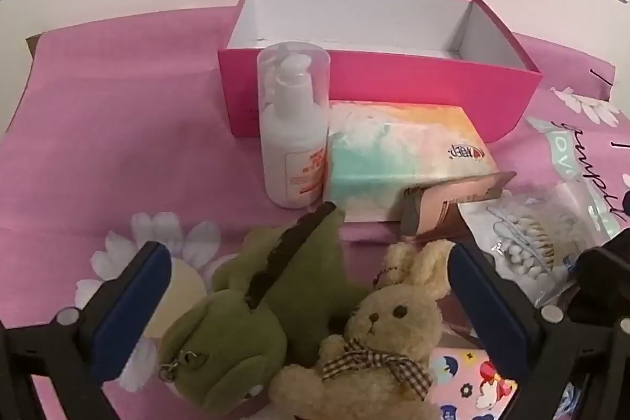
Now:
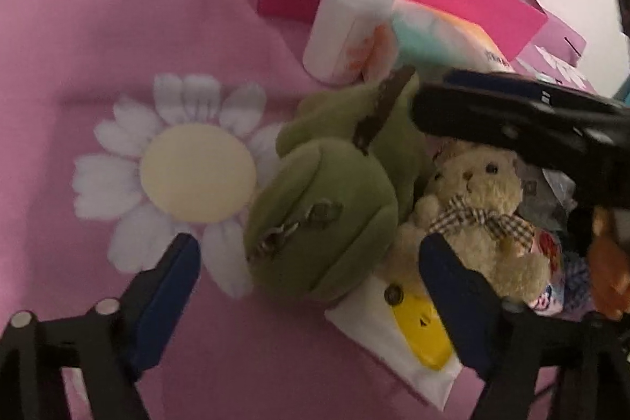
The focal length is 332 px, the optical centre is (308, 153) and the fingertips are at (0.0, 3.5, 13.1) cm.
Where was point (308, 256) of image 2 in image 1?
[191, 387]
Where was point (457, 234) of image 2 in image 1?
[348, 376]
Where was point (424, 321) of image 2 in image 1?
out of view
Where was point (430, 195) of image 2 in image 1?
[335, 335]
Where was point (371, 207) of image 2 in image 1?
[233, 360]
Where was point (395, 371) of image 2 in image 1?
out of view
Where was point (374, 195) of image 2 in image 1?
[242, 348]
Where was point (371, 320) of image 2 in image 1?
out of view
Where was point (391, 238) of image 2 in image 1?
[261, 382]
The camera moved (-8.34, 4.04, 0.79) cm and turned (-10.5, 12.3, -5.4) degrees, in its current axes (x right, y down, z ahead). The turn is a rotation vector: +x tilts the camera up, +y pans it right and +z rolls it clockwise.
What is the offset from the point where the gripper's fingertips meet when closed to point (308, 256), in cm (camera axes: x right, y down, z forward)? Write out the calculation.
Same point in image 1: (191, 387)
Lens distortion: too large to triangulate
Estimated depth ≈ 10.5 cm
Right of the camera = (x - centre x) × depth / focal length = (308 - 308) × 10.5 / 332 = 0.0 cm
Down from the camera = (y - centre y) × depth / focal length = (256 - 153) × 10.5 / 332 = 3.3 cm
From the fingertips = (right, down, depth) - fingertips = (0.0, 3.3, 10.5) - (0.0, 3.5, 13.1) = (0.0, -0.2, -2.6) cm
Between the fingers? yes
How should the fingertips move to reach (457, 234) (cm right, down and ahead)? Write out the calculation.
Same point in image 1: (348, 376)
Lens distortion: large, but it mostly cancels out here
Corrected for the turn = (348, 376) rotated by (10.5, -12.3, 5.4) degrees = (259, 296)
Disparity in x = 259 - 457 = -198 px
Pixels from centre = 259 - 308 = -49 px
Depth = (focal length × move right - pixels from centre × move ahead) / disparity = (332 × (-8.34) - (-49) × 0.79) / (-198) = (-2768.88 - (-38.71)) / (-198) = -2730.17 / (-198) = 13.8 cm
Right of the camera ≈ 6.8 cm
Down from the camera ≈ 3.7 cm
From the fingertips = (right, down, depth) - fingertips = (6.8, 3.7, 13.8) - (0.0, 3.5, 13.1) = (6.8, 0.2, 0.7) cm
Between the fingers? no
